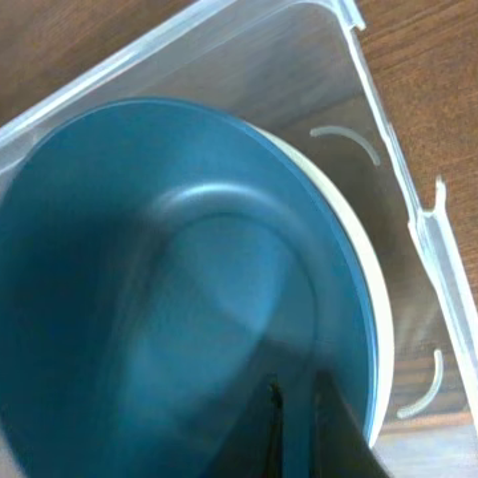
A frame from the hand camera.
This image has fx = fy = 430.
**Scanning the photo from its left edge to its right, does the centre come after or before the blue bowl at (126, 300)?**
After

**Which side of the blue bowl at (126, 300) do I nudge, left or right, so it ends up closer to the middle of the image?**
Left

